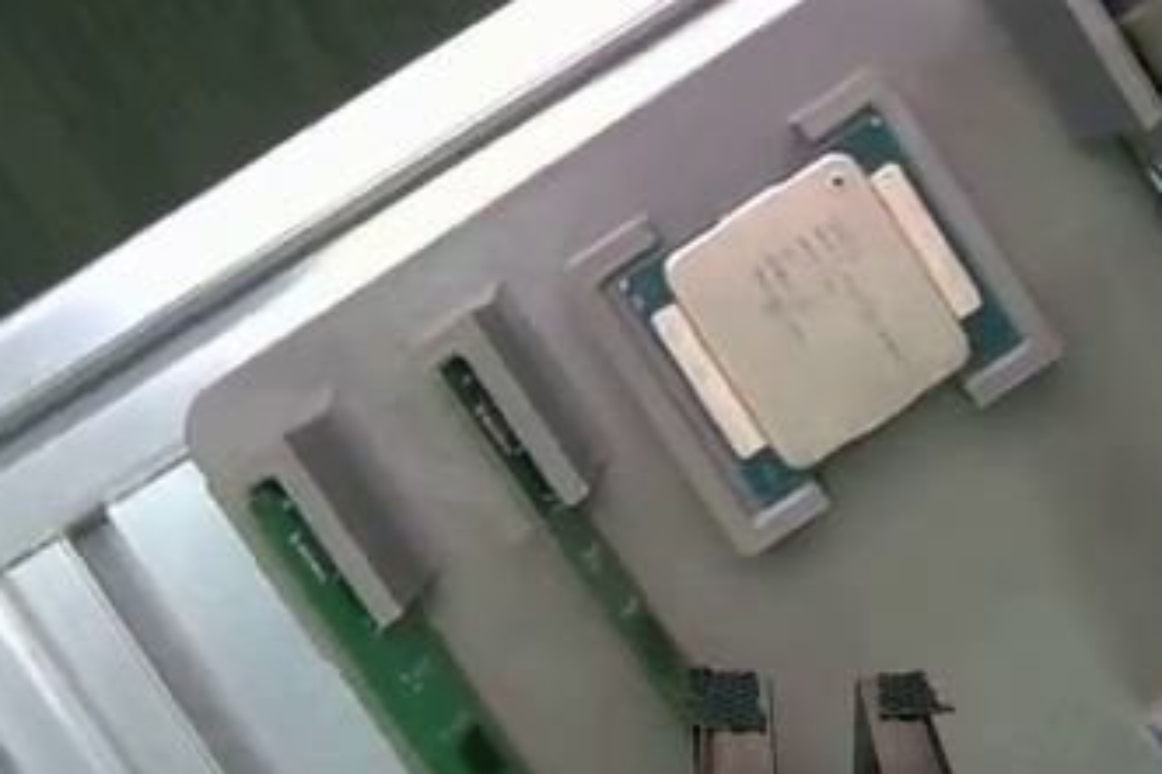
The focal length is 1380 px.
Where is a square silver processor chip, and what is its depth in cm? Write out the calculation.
Location: (810, 295)
Opposite edges: (749, 204), (889, 418)
Apparent span = √((889 − 749)² + (418 − 204)²) = 256 px
Real span ≈ 4.3 cm
Depth = focal length × real span / apparent span = 1380 × 4.3 / 256 = 23.2 cm
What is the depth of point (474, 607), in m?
0.244
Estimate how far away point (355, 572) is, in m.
0.221
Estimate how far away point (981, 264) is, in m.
0.233
